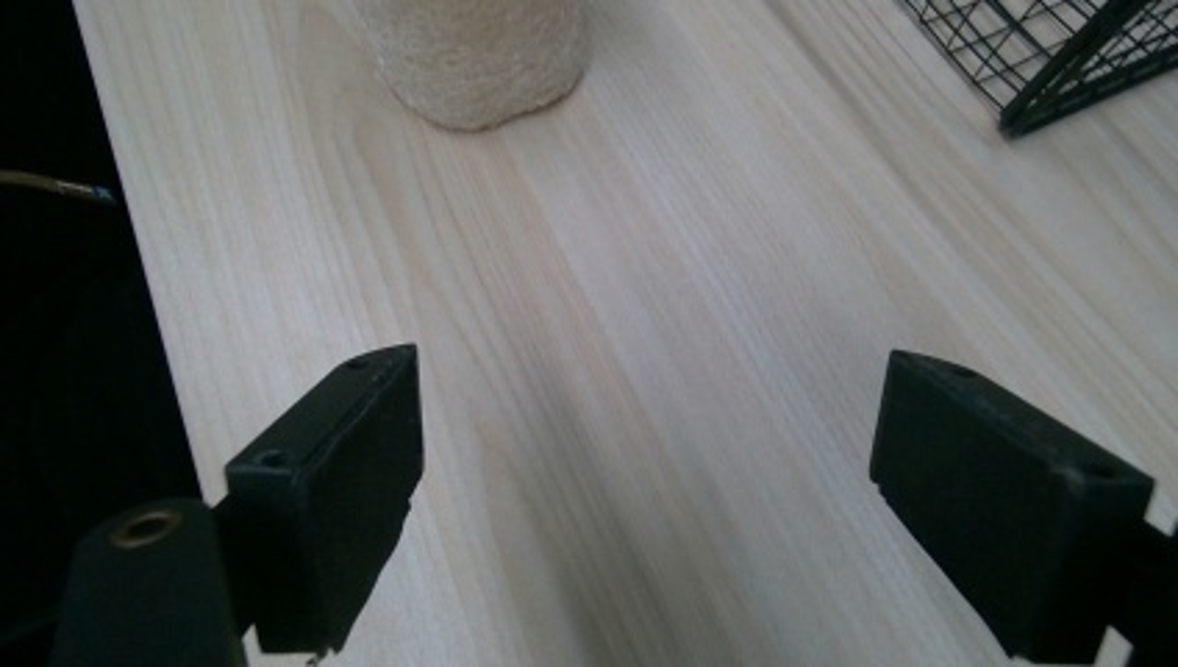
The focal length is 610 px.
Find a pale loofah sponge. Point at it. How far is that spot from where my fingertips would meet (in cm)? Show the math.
Where the fingertips would meet: at (635, 368), depth: about 11.2 cm
Pale loofah sponge: at (484, 59), depth: about 15.9 cm
Ahead = object depth - fingertip depth = 15.9 - 11.2 = 4.7 cm
Right of the fingertips: about -3.6 cm
Down from the fingertips: about -7.8 cm
Straight-line distance = sqrt(ahead^2 + right^2 + down^2) = sqrt(4.7^2 + (-3.6)^2 + (-7.8)^2) = 9.8 cm
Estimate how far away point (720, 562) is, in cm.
14.1
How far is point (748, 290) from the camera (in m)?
0.164
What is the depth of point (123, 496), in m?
0.242
